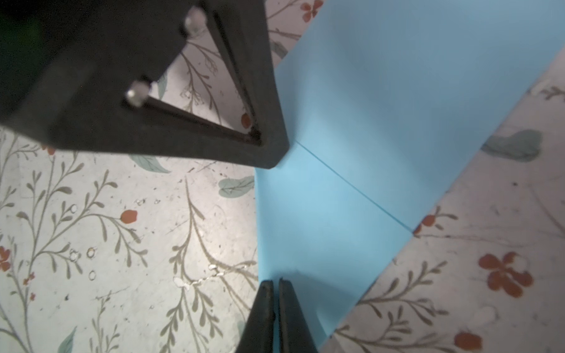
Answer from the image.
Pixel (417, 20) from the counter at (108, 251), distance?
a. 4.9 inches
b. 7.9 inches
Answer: b. 7.9 inches
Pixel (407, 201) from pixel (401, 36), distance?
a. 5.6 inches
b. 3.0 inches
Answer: b. 3.0 inches
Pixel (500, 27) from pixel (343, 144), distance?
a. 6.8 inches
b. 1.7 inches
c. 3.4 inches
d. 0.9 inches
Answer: c. 3.4 inches
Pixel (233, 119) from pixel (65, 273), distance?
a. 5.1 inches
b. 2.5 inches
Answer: a. 5.1 inches
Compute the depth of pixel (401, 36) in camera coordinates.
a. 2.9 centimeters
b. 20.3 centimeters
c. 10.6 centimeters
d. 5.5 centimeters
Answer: c. 10.6 centimeters
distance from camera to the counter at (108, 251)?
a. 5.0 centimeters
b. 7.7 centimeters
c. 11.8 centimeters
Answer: c. 11.8 centimeters
